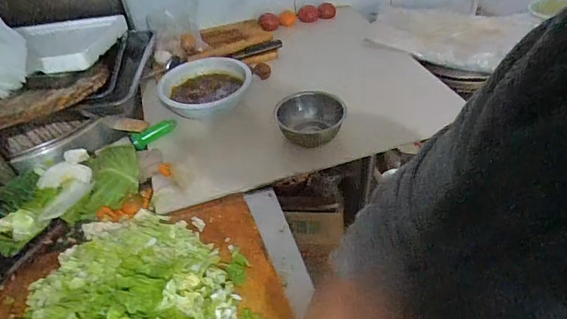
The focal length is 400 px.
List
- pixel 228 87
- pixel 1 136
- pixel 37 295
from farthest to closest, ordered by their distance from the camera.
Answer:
pixel 228 87
pixel 1 136
pixel 37 295

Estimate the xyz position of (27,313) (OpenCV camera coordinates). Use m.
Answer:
(-0.429, 0.259, 0.688)

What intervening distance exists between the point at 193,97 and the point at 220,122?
13.6cm

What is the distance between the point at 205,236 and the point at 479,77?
102.9 cm

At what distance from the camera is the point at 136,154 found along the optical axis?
38.33 inches

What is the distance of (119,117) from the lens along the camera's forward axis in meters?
1.068

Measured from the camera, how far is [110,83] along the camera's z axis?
1092 mm

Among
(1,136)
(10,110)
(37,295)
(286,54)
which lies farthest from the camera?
(286,54)

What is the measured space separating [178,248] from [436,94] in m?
0.924

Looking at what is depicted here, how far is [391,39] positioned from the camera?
1.325 meters

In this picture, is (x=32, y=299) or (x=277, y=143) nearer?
(x=32, y=299)

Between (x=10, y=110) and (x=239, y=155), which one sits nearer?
(x=10, y=110)

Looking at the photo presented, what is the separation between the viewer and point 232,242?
2.510 feet

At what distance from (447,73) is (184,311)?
1.100 metres

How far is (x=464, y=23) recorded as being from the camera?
133.2 centimetres

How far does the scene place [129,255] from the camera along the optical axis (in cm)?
66.7

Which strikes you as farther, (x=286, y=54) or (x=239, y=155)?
(x=286, y=54)

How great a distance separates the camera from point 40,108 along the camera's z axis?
2.856 feet

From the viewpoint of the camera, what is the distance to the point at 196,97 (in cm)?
118.3

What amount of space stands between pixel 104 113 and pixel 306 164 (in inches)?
21.93

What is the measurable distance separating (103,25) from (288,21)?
33.49 inches

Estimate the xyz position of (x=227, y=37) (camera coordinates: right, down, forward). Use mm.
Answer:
(-198, -431, 1447)

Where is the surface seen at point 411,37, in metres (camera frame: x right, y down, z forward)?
(0.415, -0.394, 1.299)
